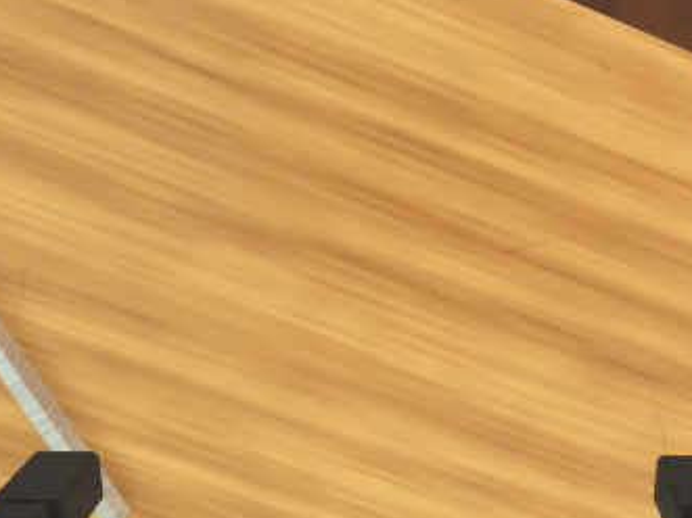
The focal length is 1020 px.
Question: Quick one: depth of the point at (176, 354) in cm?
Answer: 25.8 centimetres or so.

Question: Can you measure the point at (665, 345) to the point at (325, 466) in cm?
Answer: 9.1 centimetres or so.

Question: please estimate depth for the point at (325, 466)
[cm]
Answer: It's 26.2 centimetres away.

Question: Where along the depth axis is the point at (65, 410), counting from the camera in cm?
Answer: The point at (65, 410) sits about 26.5 centimetres away.

